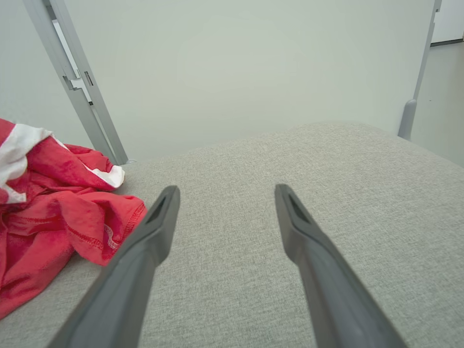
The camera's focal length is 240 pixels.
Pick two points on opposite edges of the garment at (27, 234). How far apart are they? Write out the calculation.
Actual span ~ 16.6 cm
Edge pixels: (27, 125), (27, 300)
Apparent span = 300 - 125 = 175 px
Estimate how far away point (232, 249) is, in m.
0.21
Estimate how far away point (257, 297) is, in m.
0.18
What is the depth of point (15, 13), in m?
0.50
